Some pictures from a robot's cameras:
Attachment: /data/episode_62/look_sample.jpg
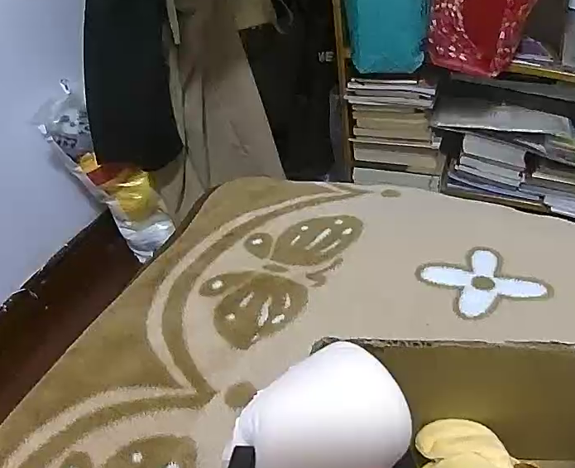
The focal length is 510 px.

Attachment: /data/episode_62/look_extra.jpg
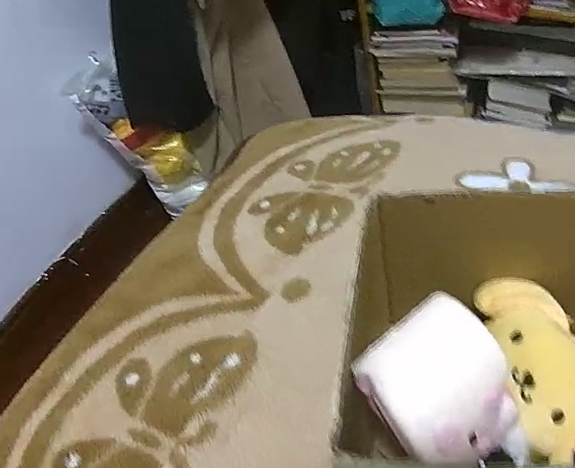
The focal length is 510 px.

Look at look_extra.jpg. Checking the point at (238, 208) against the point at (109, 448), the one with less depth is the point at (109, 448).
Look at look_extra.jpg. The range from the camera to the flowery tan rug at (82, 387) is 366 mm.
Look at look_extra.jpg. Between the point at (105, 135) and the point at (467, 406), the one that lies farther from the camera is the point at (105, 135).
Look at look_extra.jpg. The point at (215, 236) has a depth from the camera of 487 mm.
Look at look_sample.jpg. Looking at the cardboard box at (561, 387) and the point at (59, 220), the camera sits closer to the cardboard box at (561, 387).
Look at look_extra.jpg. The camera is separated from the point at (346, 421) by 173 mm.
